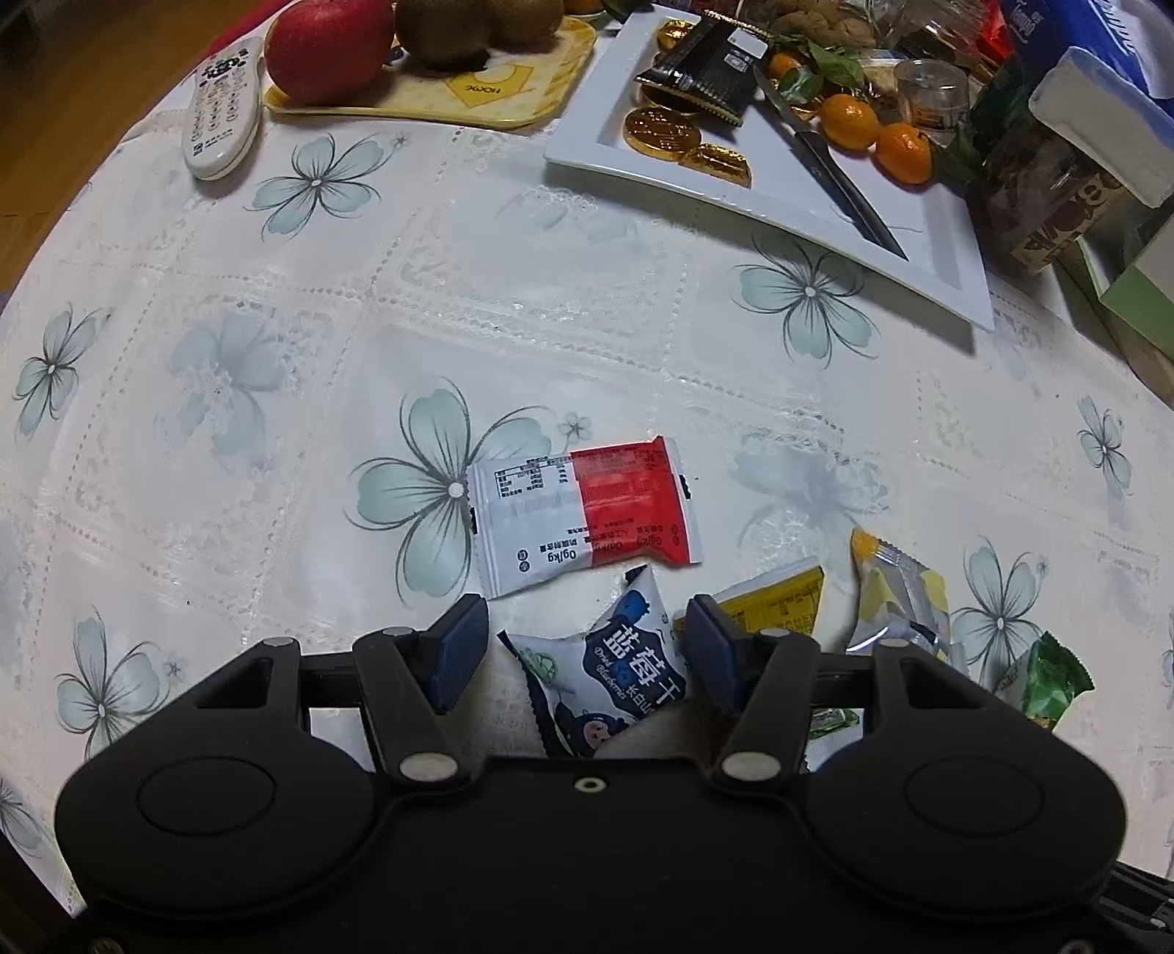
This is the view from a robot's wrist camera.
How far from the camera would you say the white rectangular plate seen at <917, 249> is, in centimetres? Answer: 25.7 cm
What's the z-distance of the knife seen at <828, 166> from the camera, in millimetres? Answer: 250 mm
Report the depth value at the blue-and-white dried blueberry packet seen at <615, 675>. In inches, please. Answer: 6.0 in
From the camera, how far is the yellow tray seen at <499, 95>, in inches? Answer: 10.0 in
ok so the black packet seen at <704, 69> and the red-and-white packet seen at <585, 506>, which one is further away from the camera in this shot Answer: The black packet
